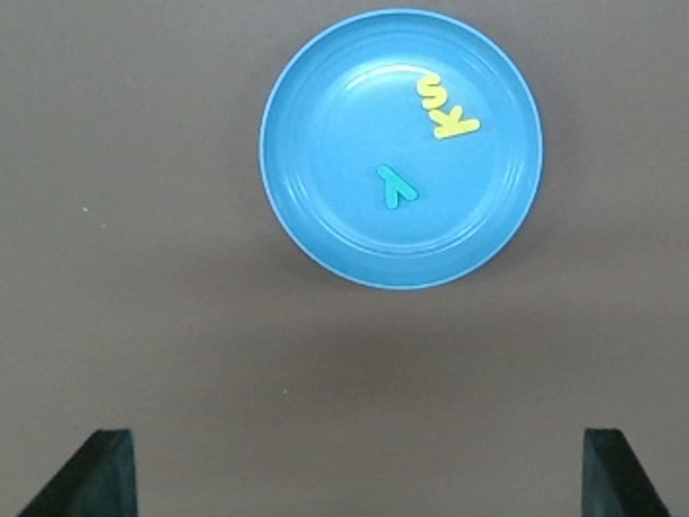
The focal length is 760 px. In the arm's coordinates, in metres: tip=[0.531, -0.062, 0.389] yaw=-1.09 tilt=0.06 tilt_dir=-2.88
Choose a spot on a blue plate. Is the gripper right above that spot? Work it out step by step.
Blue plate: pixel (400, 132)
Where the gripper would land: (402, 168)
Gap right in the image ≈ 0.000 m
Gap up in the image ≈ 0.026 m
Image right, in the arm's axes = (cos(yaw), sin(yaw)) = (cos(-1.09), sin(-1.09)) = (0.462, -0.887)
Image up, in the arm's axes = (-sin(yaw), cos(yaw)) = (0.887, 0.462)
Move = gap right × image right + gap up × image up = 0.000 × (0.462, -0.887) + 0.026 × (0.887, 0.462) = (0.023, 0.012) m
Target = tip + move = (0.531, -0.062) + (0.023, 0.012) = (0.554, -0.050) m
Distance to move = √(0.023² + 0.012²) = 0.026 m
Lined up (within 0.02 m)? 0.026 ≥ 0.02, so no
